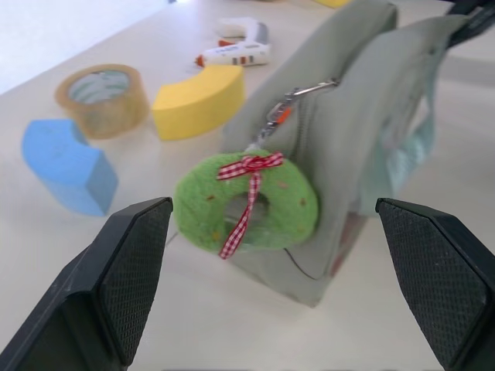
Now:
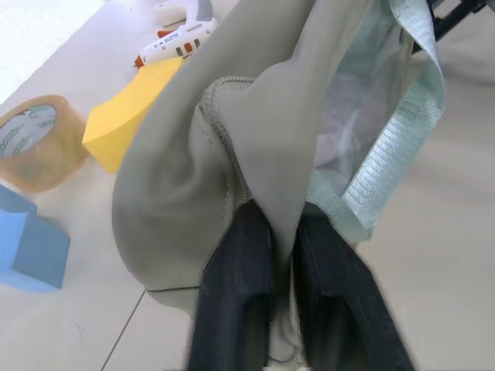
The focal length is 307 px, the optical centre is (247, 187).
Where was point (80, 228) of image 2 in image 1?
[128, 176]
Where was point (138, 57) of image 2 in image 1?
[200, 56]
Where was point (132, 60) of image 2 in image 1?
[194, 57]
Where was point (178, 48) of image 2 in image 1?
[235, 58]
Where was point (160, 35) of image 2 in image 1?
[221, 44]
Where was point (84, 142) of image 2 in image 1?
[152, 109]
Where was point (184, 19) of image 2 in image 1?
[242, 37]
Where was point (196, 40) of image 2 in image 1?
[250, 56]
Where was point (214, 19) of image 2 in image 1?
[270, 44]
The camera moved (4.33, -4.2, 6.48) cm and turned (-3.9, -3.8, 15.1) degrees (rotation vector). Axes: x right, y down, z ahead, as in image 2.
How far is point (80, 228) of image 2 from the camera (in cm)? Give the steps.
Same point in image 1: (128, 176)
Lens distortion: small
With the camera's turn undone = (128, 176) rotated by (3.9, 3.8, -15.1) degrees = (149, 184)
Shift in x = 149 - 80 = 69 px
Pixels from centre = 149 - 247 = -98 px
Depth = (focal length × move right - pixels from centre × move ahead) / shift = (307 × 4.33 - (-98) × 6.48) / 69 = (1329.31 - (-635.04)) / 69 = 1964.35 / 69 = 28.5 cm
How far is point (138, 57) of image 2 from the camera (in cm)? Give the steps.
Same point in image 1: (200, 56)
Lens distortion: small
With the camera's turn undone = (200, 56) rotated by (3.9, 3.8, -15.1) degrees = (184, 47)
Shift in x = 184 - 138 = 46 px
Pixels from centre = 184 - 247 = -63 px
Depth = (focal length × move right - pixels from centre × move ahead) / shift = (307 × 4.33 - (-63) × 6.48) / 46 = (1329.31 - (-408.24)) / 46 = 1737.55 / 46 = 37.8 cm
